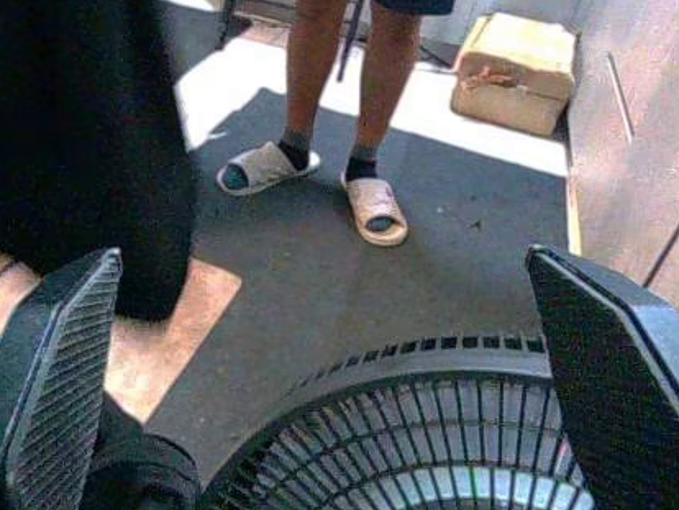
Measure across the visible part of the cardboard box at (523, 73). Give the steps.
Physical span: about 27.3 cm
Edges: (458, 57), (572, 85)
Span in pixels = sqrt((572 - 458)^2 + (85 - 57)^2) = 117 px
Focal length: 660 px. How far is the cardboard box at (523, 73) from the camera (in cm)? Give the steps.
Depth = focal length * physical span / span in pixels = 660 * 27.3 / 117 = 154.0 cm
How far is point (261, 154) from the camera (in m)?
1.320
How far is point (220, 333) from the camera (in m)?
1.016
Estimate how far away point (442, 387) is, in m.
0.283
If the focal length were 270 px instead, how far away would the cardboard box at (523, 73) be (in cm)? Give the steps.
Depth = focal length * physical span / span in pixels = 270 * 27.3 / 117 = 63.0 cm
